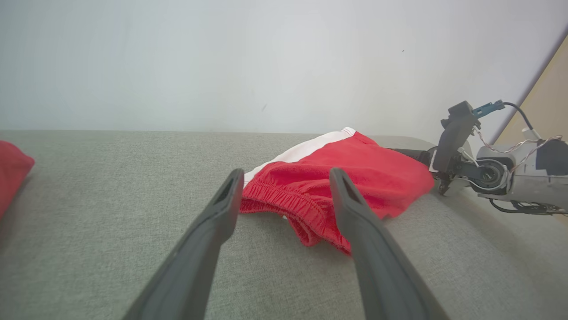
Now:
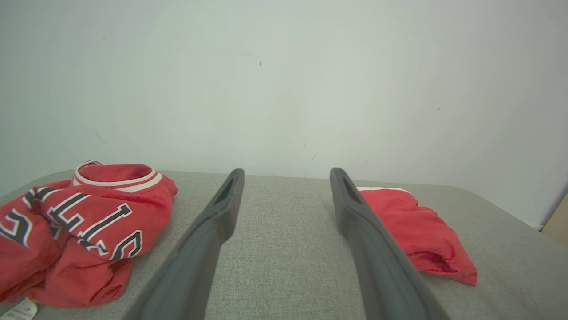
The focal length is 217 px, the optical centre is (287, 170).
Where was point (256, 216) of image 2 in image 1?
[182, 194]
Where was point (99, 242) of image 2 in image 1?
out of view
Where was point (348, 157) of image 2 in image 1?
[304, 107]
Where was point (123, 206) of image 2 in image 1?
out of view
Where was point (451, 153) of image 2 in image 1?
[408, 103]
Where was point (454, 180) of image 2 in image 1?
[408, 132]
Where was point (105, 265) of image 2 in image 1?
out of view
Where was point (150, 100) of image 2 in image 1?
out of view
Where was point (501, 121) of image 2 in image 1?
[456, 69]
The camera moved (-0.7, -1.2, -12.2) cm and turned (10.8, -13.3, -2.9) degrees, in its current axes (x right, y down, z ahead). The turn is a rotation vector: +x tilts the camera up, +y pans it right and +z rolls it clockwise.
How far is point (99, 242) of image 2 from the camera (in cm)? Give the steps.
In image 1: out of view, so can't triangulate
Depth ≈ 18.6 cm
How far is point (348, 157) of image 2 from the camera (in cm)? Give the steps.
In image 1: (304, 107)
Lens distortion: small
With the camera's turn undone = (304, 107) rotated by (-10.8, 13.3, 2.9) degrees = (357, 150)
Disparity in x = 357 − 348 = 9 px, too small to triangulate
Depth ≈ 70.0 cm
